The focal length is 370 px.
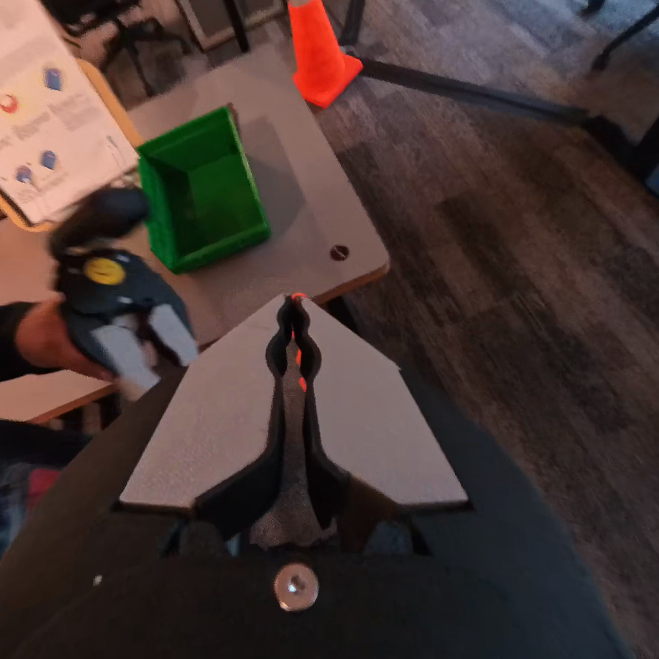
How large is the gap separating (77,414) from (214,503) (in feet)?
5.04

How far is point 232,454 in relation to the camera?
0.07 m

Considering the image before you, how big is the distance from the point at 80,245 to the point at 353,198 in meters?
0.55

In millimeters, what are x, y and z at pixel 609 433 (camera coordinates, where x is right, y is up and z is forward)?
(824, -313, 1185)

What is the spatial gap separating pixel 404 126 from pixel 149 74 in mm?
1789

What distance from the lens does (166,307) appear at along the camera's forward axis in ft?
1.01

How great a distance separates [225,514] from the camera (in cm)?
6.5

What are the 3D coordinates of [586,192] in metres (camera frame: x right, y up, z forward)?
(0.949, 0.512, 1.497)

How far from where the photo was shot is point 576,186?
1.51 meters

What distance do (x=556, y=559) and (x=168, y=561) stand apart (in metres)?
0.06

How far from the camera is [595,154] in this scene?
155.1cm

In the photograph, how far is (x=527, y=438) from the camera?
3.976 ft

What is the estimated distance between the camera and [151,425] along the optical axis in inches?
2.95

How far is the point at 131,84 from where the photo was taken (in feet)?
7.64

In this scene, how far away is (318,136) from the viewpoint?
797 millimetres

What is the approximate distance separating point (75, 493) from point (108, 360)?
0.23 meters

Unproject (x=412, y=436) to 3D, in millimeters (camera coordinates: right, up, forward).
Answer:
(16, -23, 79)

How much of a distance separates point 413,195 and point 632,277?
81.8 cm
